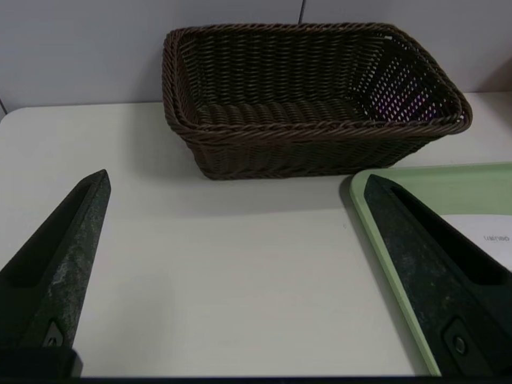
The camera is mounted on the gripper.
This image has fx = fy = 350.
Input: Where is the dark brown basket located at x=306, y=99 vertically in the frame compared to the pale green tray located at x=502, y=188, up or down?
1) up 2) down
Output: 1
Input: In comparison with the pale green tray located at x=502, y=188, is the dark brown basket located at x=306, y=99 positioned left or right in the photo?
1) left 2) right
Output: 1
